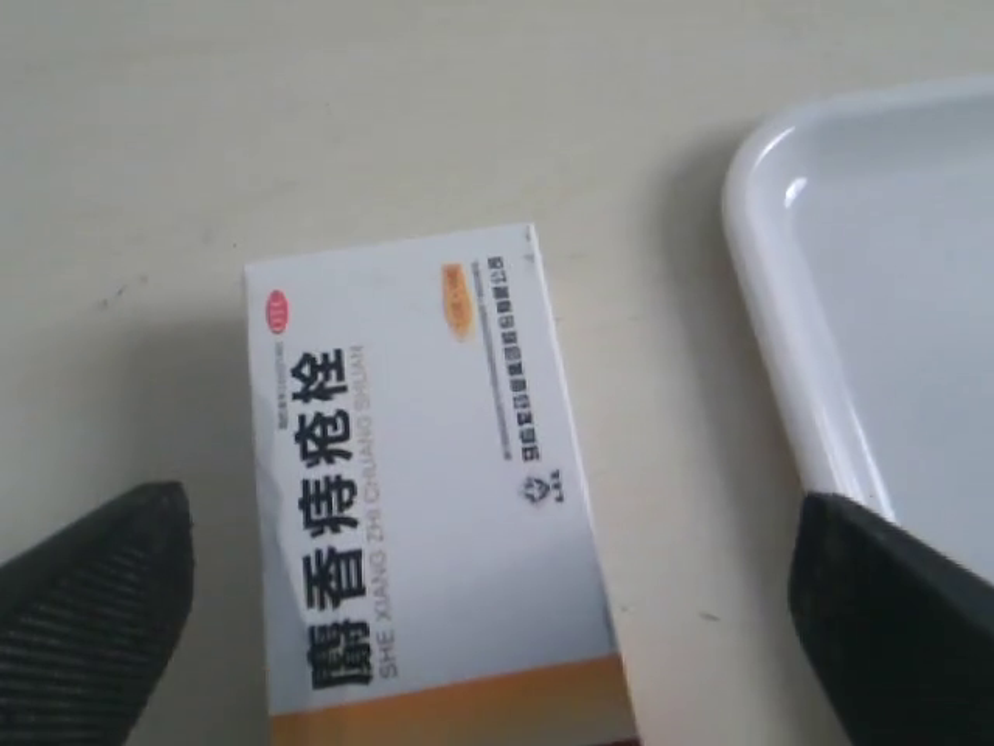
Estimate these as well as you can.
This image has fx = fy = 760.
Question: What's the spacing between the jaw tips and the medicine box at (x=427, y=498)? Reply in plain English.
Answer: That's about 0.7 inches.

